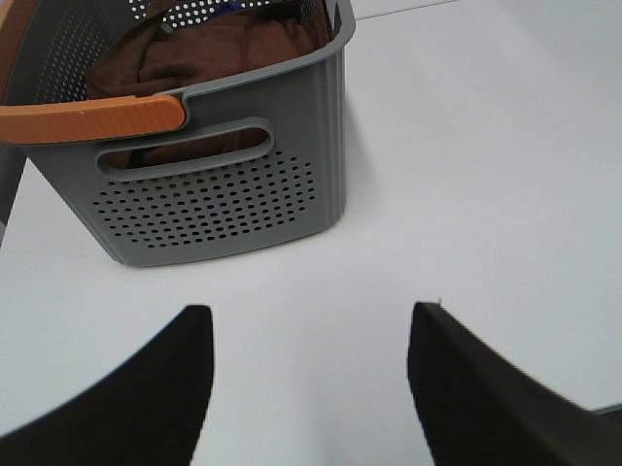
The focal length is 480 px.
**Question:** Seen from the camera, does the towel at <209, 49> have to move closer or farther to get over to the orange handle at <92, 116>?
**Answer:** closer

**Question:** Toward the grey perforated basket at <224, 199> in the image: is the towel at <209, 49> moved up or down?
**Answer:** down

**Question:** To align with the stationary gripper, must the grey perforated basket at <224, 199> move right? True or false?
**Answer:** true

**Question:** With the orange handle at <92, 116> held still, would the gripper need to move right to line up with it? True or false?
**Answer:** false

